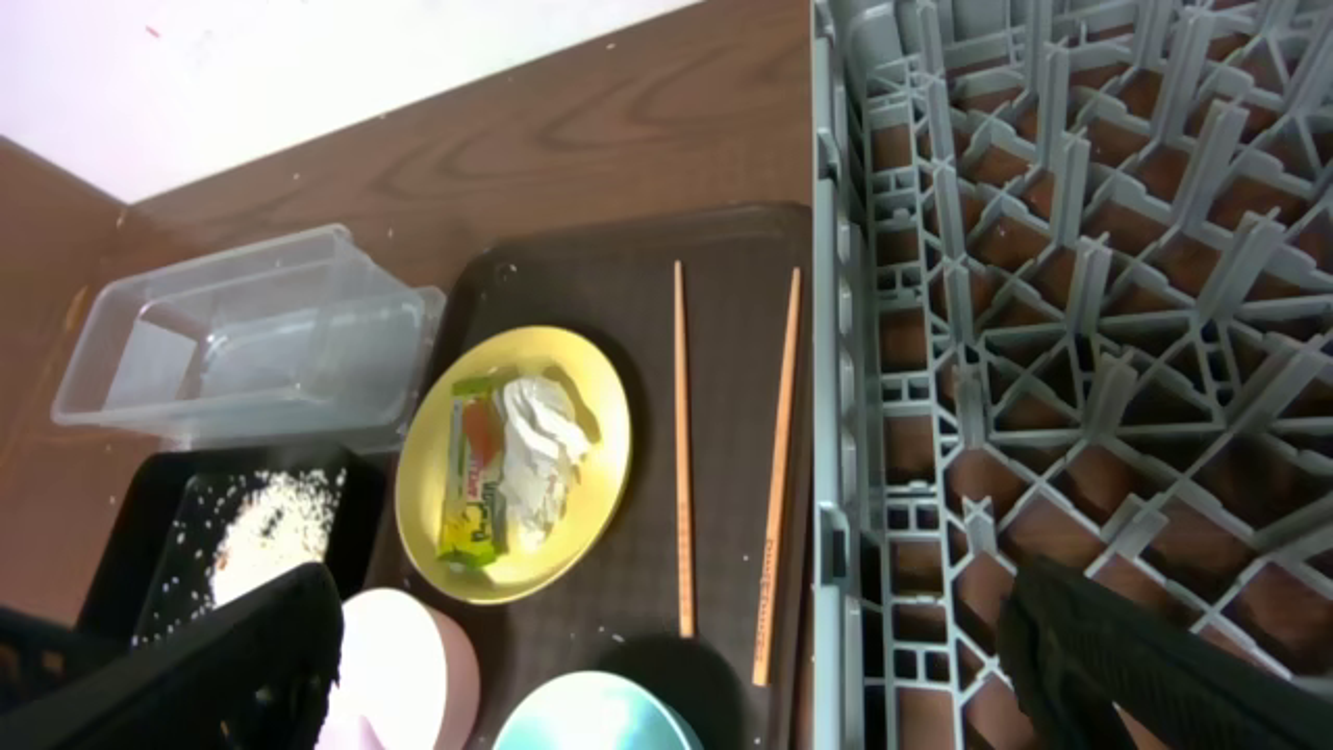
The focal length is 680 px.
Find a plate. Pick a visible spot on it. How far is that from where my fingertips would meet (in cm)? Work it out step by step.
Where the fingertips would meet: at (658, 620), depth ≈ 9.5 cm
Plate: at (538, 351), depth ≈ 47.8 cm
Forward = object depth − fingertip depth = 47.8 − 9.5 = 38.3 cm
Right of the fingertips ≈ -8.6 cm
Down from the fingertips ≈ -4.9 cm
Total distance = √(forward² + right² + down²) = √(38.3² + (-8.6)² + (-4.9)²) = 39.6 cm
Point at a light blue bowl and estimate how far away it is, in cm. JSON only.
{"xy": [590, 711], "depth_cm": 34.9}
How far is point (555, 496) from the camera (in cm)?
42.4
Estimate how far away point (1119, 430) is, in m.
0.302
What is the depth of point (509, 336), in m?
0.483
